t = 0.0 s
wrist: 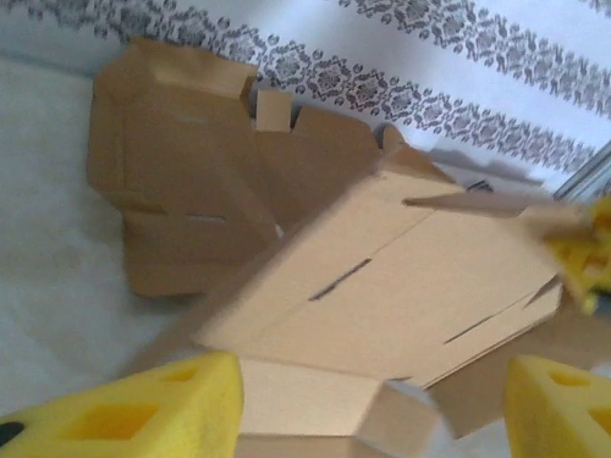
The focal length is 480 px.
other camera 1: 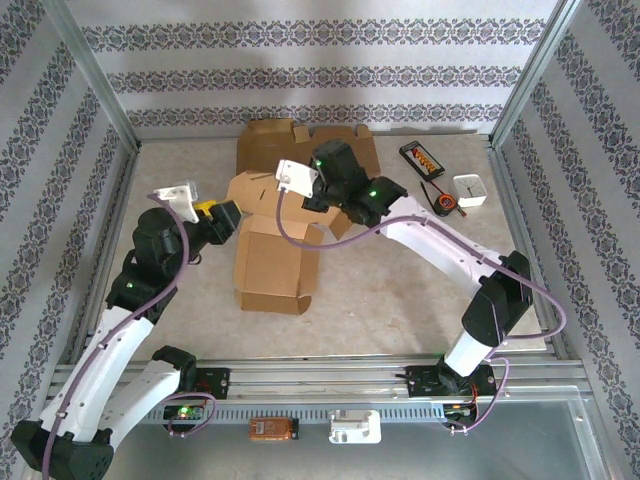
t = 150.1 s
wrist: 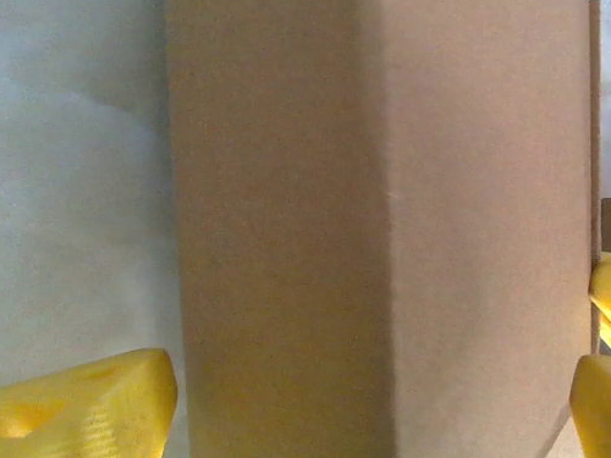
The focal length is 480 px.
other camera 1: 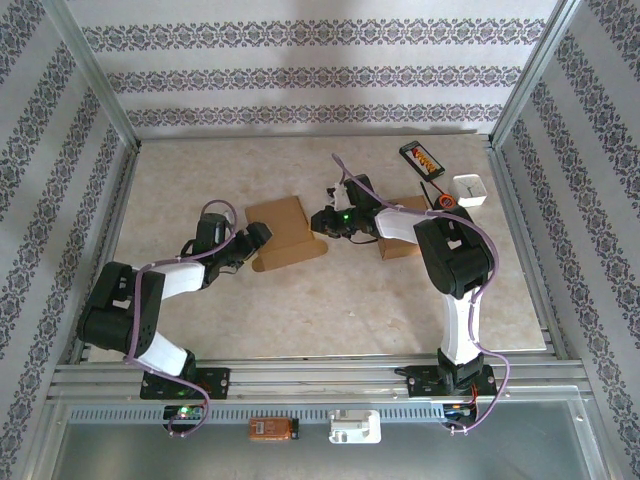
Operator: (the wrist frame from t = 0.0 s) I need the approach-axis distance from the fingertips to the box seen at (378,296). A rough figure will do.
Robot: About 13 cm.
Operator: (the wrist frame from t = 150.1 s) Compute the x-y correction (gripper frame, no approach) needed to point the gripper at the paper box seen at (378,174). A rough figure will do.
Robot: Right: 0 cm / up: 4 cm.
